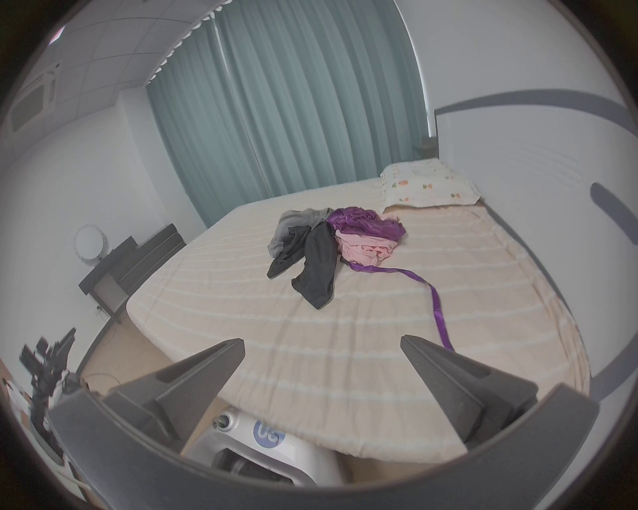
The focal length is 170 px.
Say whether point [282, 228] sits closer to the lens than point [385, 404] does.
no
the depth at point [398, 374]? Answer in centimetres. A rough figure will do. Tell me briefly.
Depth: 25 cm.
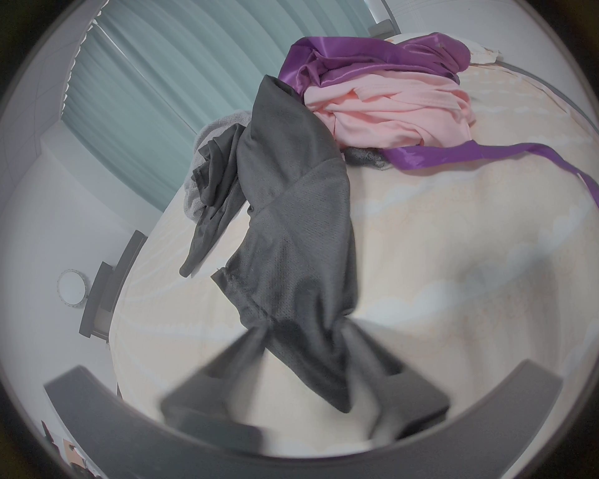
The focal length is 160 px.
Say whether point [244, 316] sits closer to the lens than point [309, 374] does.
no
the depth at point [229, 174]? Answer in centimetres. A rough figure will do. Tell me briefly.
Depth: 21 cm.
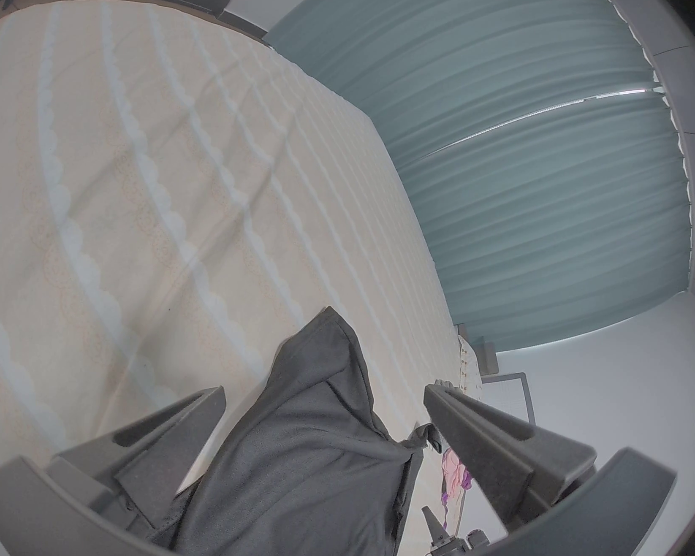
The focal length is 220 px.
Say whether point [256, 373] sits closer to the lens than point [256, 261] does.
yes
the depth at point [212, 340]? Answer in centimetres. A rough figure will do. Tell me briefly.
Depth: 15 cm.
